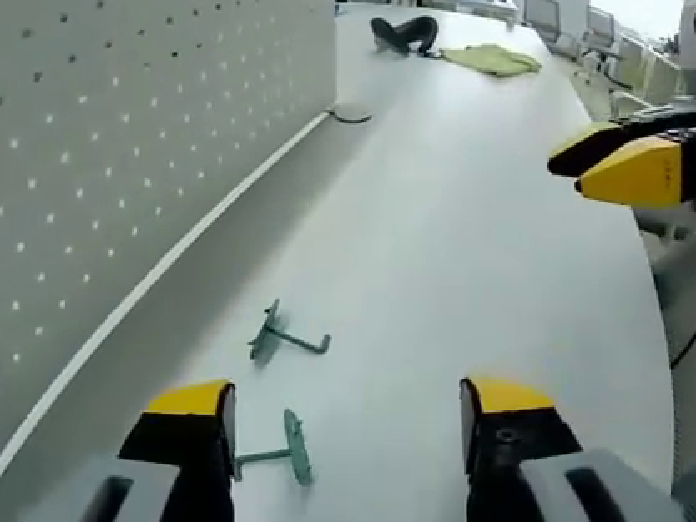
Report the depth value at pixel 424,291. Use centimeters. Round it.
That's 25 cm.
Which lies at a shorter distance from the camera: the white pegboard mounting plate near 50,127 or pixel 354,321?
It's the white pegboard mounting plate near 50,127.
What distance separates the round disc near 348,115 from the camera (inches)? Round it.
About 18 in from the camera.
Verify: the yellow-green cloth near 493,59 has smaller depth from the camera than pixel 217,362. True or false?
False.
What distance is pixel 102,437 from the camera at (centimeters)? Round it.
I'd estimate 16 cm.
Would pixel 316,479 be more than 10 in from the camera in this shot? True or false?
False.
